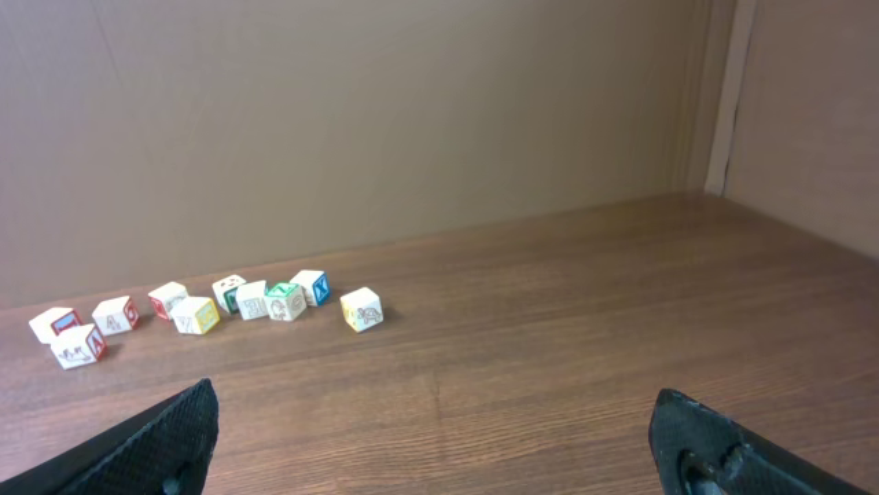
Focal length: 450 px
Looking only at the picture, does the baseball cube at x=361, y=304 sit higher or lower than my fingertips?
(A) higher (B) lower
(A) higher
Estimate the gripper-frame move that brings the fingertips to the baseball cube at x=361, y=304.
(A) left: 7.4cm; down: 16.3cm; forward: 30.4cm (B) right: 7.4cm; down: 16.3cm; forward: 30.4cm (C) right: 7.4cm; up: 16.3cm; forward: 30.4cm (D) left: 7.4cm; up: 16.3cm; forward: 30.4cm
(A) left: 7.4cm; down: 16.3cm; forward: 30.4cm
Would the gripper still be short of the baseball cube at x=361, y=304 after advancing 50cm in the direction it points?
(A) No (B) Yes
(A) No
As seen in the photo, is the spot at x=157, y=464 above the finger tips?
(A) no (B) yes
(A) no
